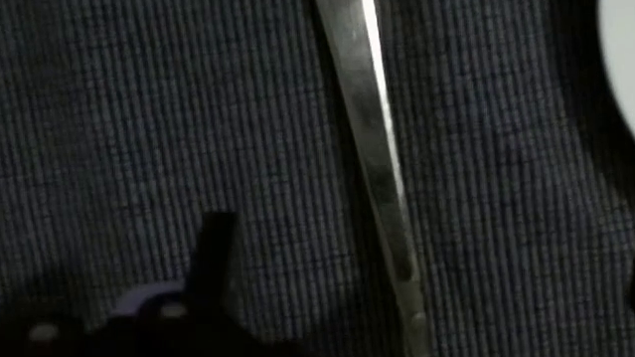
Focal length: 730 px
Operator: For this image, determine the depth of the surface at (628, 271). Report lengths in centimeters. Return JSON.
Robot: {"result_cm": 20}
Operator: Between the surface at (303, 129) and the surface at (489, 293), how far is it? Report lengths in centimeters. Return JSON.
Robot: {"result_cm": 7}
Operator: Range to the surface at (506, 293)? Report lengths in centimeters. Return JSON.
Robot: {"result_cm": 21}
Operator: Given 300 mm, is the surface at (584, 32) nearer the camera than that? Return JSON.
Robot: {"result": true}
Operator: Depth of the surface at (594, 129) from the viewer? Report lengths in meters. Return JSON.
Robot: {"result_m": 0.20}
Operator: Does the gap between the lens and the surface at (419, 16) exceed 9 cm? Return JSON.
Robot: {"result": true}
